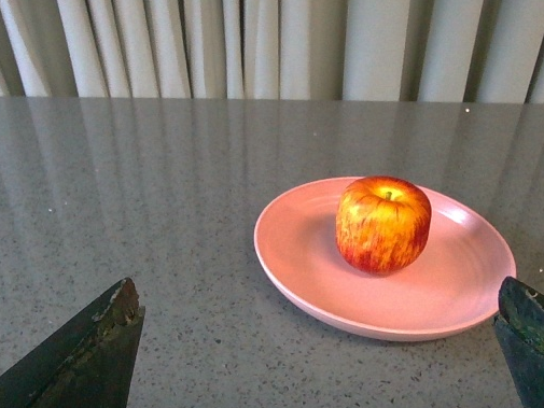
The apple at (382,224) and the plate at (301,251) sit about 0.082 m from each other.
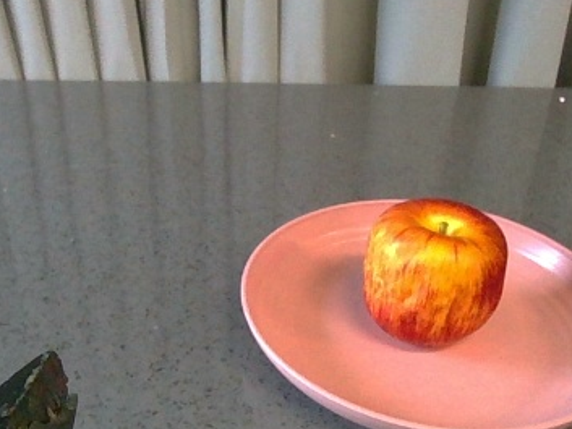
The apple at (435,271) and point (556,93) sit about 0.513 m from each other.
